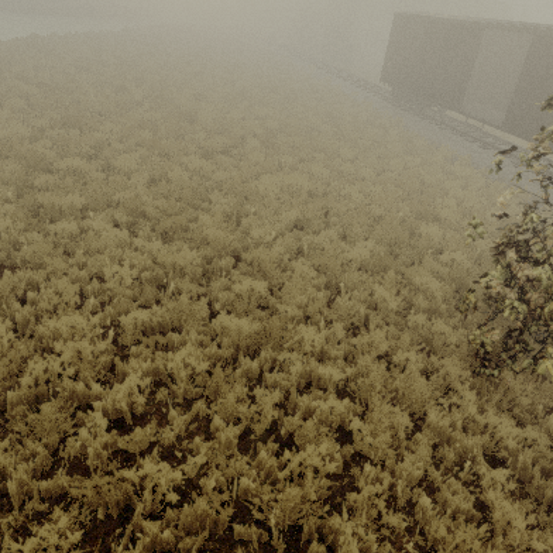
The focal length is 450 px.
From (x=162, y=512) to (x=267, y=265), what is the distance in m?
4.52

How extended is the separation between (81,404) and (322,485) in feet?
10.3

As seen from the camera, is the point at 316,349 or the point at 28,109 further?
the point at 28,109

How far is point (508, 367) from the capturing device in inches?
257

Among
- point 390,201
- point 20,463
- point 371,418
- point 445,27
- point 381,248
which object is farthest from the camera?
point 445,27

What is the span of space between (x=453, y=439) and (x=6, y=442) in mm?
5138

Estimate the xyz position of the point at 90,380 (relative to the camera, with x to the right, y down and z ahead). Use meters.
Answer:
(-2.31, 1.27, 5.92)

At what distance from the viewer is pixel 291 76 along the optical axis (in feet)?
104

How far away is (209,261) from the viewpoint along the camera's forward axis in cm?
902

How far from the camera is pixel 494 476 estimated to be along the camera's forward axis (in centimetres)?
539

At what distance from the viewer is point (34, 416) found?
5.26m

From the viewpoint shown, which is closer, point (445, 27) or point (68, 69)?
point (445, 27)

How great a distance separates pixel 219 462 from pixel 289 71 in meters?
33.0

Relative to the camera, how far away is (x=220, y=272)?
871 cm

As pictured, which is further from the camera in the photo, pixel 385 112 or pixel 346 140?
pixel 385 112

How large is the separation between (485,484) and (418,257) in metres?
5.04

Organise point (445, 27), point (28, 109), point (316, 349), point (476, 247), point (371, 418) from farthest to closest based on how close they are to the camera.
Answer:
point (445, 27) → point (28, 109) → point (476, 247) → point (316, 349) → point (371, 418)

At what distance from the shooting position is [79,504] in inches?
195

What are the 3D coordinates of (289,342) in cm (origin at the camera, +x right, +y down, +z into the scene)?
(22, 94, 679)

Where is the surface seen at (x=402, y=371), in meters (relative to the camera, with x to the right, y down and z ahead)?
(2.02, 1.48, 7.22)

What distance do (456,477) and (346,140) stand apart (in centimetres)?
1499

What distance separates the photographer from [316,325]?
7.78 m
